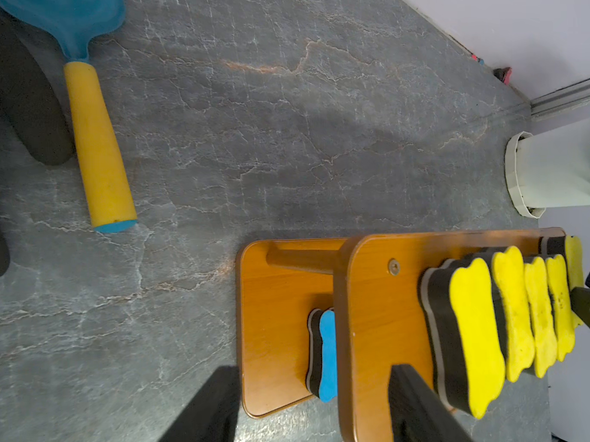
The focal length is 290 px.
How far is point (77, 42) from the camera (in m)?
0.187
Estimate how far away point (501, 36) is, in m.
0.511
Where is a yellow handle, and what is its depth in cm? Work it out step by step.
Pixel: (110, 201)
Opposite edges: (80, 62), (116, 230)
Span in the image = √((116 − 80)² + (230 − 62)²) = 172 px
Actual span ≈ 10.2 cm
Distance from the camera = focal length × actual span / span in the image = 290 × 10.2 / 172 = 17.2 cm
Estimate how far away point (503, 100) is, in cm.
57.7
